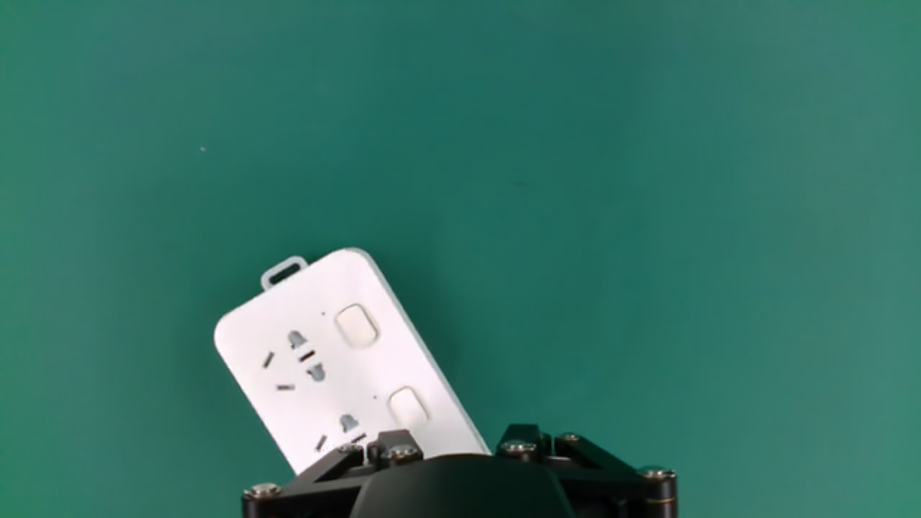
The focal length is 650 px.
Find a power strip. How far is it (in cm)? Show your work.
Pixel: (321, 346)
Edge pixels: (267, 429), (420, 336)
Size in the image = √((420 - 267)² + (429 - 336)²) = 179 px
Real size ≈ 7.6 cm
Depth = focal length × real size / size in the image = 650 × 7.6 / 179 = 27.6 cm
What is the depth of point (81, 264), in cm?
29.5
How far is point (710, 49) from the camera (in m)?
0.311
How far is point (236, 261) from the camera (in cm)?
30.0
